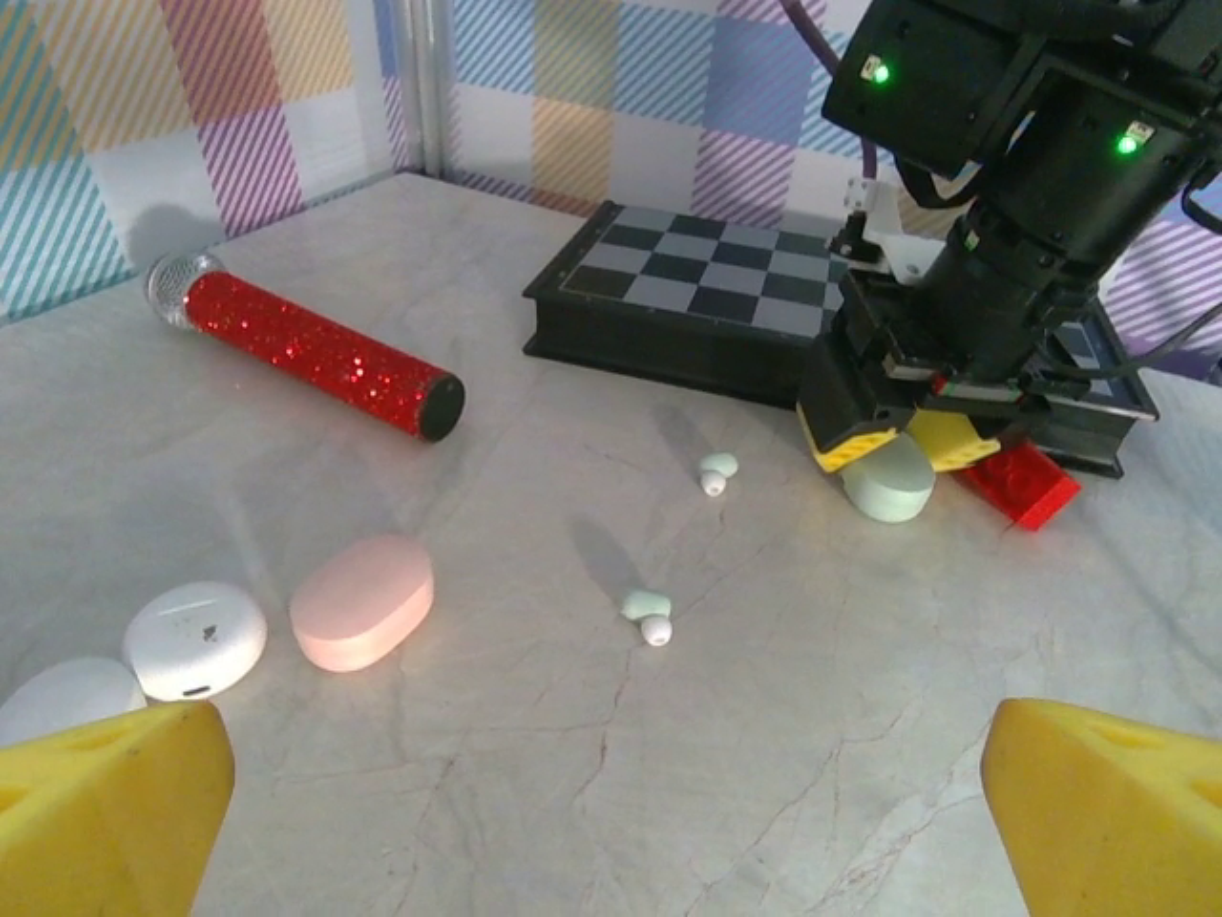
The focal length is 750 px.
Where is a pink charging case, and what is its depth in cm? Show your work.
Position in the image: (358, 606)
Opposite edges: (302, 649), (426, 556)
Size in the image = √((426 - 302)² + (649 - 556)²) = 155 px
True size ≈ 5.7 cm
Depth = focal length × true size / size in the image = 750 × 5.7 / 155 = 27.6 cm
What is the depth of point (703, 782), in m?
0.262
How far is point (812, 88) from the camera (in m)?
0.602
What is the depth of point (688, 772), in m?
0.264
